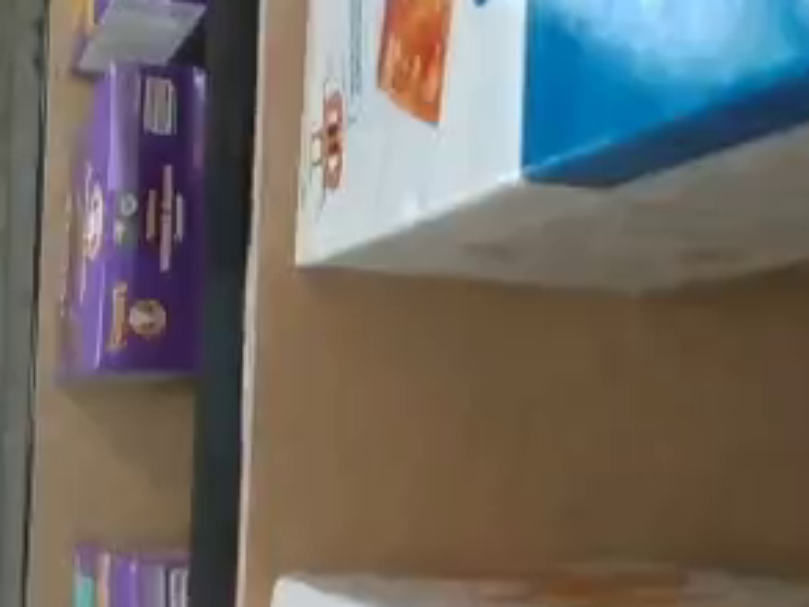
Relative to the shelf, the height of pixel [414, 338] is 0.0 centimeters.
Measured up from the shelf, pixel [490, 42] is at 11.8 centimeters.
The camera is 32.0 centimeters above the shelf.
